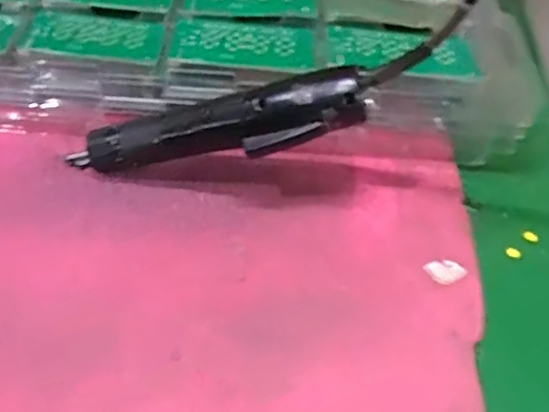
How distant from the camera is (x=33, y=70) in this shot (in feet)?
1.405

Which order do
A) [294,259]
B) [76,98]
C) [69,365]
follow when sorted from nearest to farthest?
[69,365], [294,259], [76,98]

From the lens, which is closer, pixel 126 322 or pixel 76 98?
pixel 126 322

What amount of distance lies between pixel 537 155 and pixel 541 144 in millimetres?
10

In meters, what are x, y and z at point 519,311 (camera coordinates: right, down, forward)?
(0.147, 0.063, 0.398)

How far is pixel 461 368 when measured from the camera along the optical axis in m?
0.371

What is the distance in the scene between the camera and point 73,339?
0.358 m

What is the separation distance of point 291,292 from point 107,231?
0.429 ft

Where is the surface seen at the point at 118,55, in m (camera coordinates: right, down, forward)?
(-0.119, -0.115, 0.439)

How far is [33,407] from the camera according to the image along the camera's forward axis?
32.9cm

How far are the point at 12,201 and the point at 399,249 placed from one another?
275 millimetres

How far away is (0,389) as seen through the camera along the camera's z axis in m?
0.334

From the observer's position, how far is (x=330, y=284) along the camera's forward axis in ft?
1.289

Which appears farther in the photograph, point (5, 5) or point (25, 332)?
point (5, 5)

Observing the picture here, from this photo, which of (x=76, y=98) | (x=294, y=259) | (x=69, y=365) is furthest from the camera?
(x=76, y=98)

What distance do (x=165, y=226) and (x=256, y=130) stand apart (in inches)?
3.57

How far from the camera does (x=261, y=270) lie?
1.298 feet

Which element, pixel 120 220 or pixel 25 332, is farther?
pixel 120 220

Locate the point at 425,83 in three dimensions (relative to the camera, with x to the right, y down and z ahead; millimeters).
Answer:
(104, -87, 437)

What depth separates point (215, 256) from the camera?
1.310 feet

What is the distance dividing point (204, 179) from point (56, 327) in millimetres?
150

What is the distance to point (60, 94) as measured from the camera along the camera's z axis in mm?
448

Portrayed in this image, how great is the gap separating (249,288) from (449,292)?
0.407 ft
